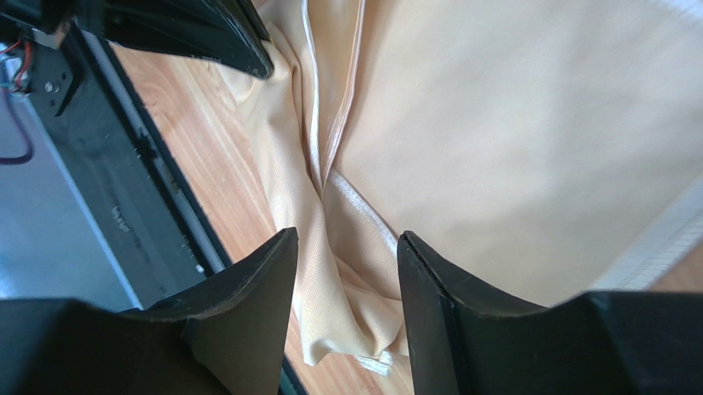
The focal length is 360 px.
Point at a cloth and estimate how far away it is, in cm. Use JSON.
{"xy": [481, 124], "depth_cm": 16.6}
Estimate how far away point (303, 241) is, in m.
0.20
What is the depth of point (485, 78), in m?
0.16
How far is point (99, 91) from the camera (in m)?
0.32
